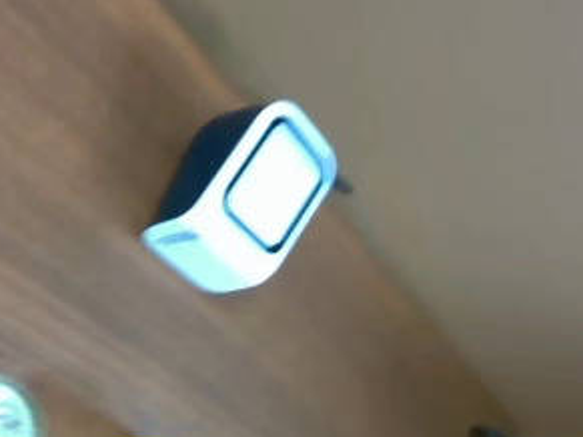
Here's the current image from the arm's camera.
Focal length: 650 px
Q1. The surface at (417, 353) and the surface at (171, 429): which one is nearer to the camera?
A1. The surface at (171, 429), it seems.

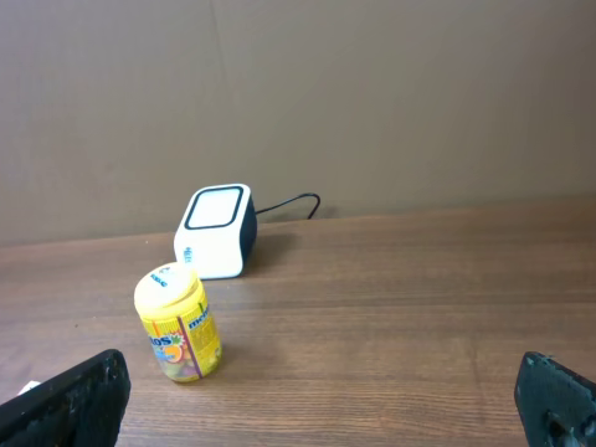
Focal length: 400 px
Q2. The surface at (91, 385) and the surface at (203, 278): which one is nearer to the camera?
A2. The surface at (91, 385), it seems.

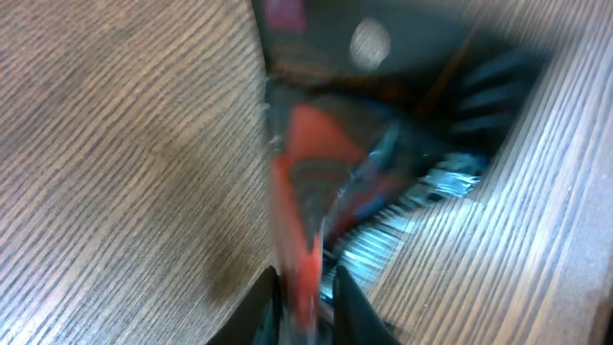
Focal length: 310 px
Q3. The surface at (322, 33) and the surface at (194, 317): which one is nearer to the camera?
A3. The surface at (194, 317), it seems.

